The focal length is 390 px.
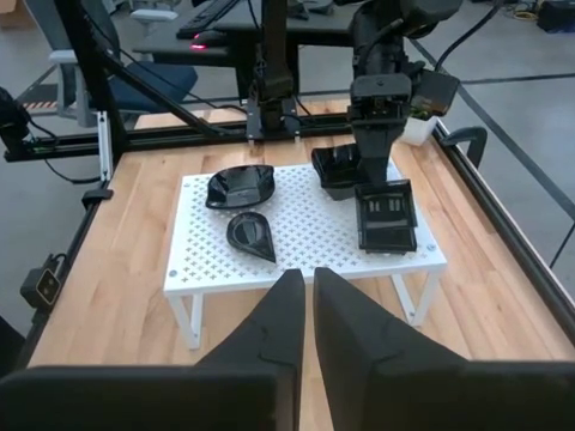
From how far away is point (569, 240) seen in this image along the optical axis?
178.4cm

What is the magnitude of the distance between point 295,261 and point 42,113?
3064 mm

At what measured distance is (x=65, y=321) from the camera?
55.4 cm

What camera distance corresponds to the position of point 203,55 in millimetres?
1210

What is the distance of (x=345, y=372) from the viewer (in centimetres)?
7.4

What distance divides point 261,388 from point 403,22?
431mm

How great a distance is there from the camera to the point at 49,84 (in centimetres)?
316.2

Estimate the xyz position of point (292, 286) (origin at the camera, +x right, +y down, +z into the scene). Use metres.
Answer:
(0.001, 0.017, 0.090)

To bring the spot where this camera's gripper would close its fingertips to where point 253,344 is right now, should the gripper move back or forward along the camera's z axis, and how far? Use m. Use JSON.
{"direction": "back", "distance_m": 0.046}

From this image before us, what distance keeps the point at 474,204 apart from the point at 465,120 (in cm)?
219.6

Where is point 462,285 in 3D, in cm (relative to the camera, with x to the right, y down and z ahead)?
(26.0, 10.4, 58.2)

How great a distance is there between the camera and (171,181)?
80.1cm

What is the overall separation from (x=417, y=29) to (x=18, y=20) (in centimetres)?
563.3

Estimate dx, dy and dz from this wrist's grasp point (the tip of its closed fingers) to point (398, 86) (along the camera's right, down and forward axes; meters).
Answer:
(0.097, -0.140, 0.259)

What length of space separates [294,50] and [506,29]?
146.36 inches

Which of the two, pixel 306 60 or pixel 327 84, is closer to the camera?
pixel 327 84

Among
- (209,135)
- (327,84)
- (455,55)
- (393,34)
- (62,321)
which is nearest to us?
(393,34)

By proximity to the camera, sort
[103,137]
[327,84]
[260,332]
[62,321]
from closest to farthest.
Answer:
[260,332] < [62,321] < [103,137] < [327,84]

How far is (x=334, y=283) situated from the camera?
9.1cm

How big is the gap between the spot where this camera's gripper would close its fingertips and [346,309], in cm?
3.1

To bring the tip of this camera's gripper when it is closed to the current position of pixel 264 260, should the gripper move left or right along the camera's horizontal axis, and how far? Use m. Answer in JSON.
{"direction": "left", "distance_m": 0.034}

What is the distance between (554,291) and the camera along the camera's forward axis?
0.551 m

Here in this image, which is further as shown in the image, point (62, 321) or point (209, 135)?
point (209, 135)

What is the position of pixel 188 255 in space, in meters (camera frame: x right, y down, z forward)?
(-0.118, 0.048, 0.458)

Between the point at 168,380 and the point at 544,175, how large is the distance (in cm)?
255.7

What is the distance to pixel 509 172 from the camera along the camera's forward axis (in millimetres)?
2182

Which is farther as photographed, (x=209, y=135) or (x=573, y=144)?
(x=573, y=144)
